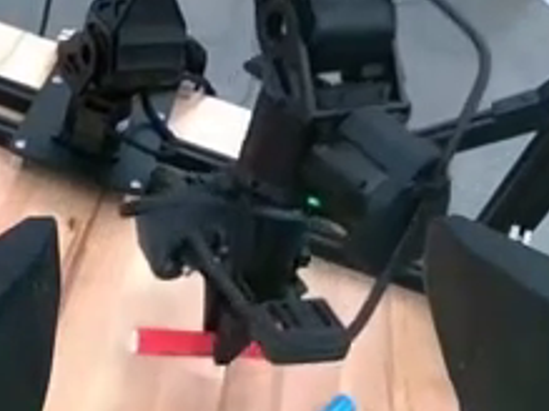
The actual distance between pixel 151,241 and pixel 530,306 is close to 41.9 centimetres.
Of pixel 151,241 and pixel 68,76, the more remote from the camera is pixel 68,76.
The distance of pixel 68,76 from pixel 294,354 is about 35.2 centimetres.
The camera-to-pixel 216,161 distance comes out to 78.0 centimetres.
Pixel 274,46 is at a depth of 46.4 centimetres.
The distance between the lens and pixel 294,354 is 47.9 centimetres.
